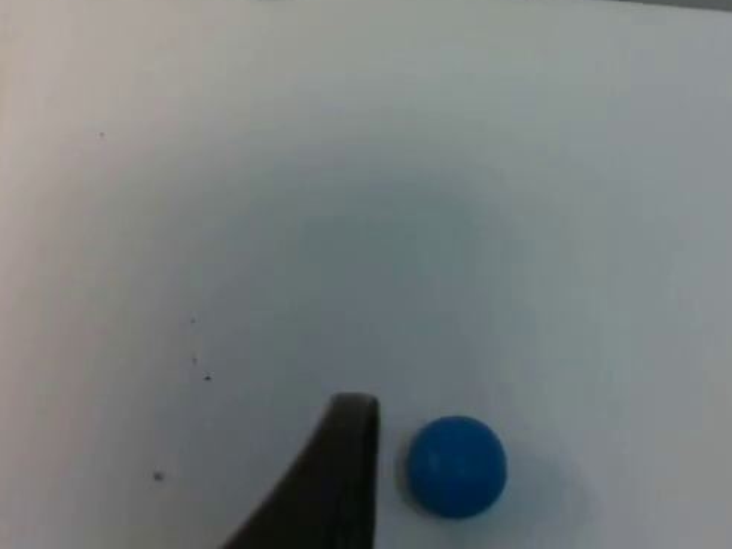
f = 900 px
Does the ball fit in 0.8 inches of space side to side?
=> No
